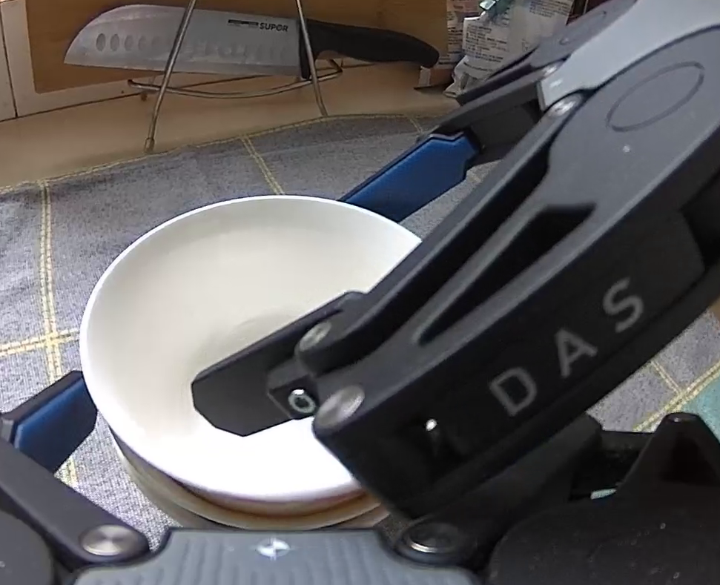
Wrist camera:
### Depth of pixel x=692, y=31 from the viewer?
The depth is 7 cm.

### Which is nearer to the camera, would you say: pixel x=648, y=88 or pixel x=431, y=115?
Pixel x=648, y=88.

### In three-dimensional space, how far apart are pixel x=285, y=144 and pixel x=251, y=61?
Straight line: 7 cm.

